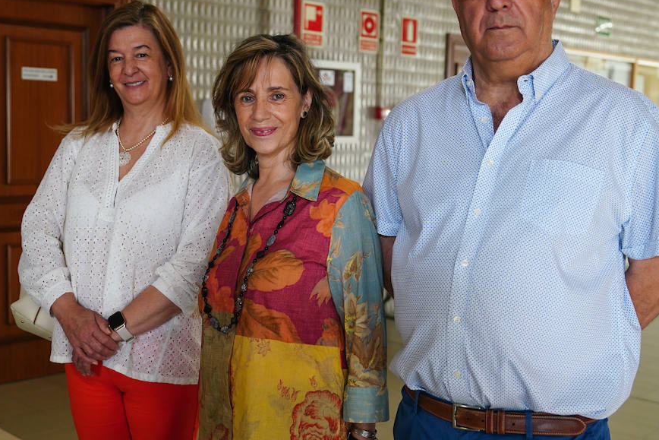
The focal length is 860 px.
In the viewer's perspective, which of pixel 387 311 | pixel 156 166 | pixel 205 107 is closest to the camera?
pixel 156 166

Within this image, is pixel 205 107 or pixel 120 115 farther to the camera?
pixel 205 107

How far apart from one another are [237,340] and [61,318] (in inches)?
27.3

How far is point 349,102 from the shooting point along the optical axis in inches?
287

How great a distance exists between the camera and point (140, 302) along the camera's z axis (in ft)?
7.74

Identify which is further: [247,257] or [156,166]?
[156,166]

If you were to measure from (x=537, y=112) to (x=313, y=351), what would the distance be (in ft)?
2.29

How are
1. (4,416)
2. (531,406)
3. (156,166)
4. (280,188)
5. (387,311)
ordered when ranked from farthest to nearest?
(387,311)
(4,416)
(156,166)
(280,188)
(531,406)

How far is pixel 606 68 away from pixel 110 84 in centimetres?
889

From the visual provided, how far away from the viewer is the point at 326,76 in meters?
7.03

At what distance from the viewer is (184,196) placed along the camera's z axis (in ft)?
8.06

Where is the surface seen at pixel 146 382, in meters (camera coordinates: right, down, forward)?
(-0.51, 0.46, 2.39)

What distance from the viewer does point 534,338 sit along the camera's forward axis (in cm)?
170

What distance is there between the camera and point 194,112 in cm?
260

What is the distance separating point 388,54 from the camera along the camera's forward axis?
298 inches

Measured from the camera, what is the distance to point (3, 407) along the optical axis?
4794 millimetres

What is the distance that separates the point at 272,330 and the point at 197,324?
70 centimetres

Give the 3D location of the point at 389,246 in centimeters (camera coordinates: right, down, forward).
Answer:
(14, 6, 204)

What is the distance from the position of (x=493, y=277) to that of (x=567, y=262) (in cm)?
14

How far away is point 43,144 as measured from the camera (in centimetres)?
535

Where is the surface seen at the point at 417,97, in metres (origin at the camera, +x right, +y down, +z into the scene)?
(0.21, -0.28, 2.01)

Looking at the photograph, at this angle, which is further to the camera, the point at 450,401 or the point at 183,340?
the point at 183,340

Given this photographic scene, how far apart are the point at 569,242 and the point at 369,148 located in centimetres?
592
